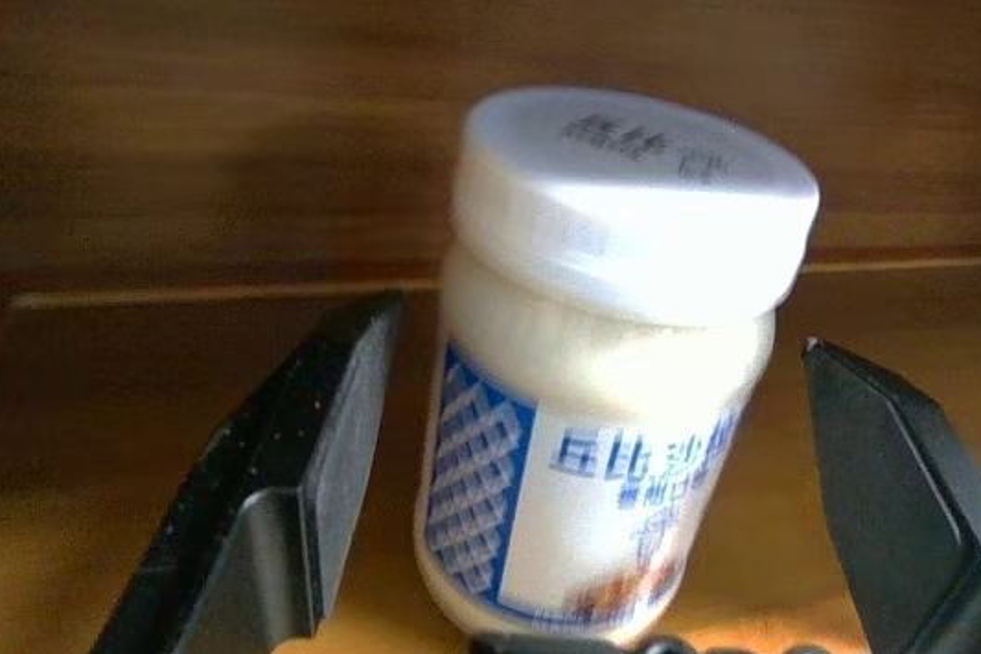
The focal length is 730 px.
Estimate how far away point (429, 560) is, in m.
0.14
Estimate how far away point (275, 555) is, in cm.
7.2
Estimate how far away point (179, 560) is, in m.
0.06
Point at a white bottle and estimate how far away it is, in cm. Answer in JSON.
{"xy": [624, 256], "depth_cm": 10.1}
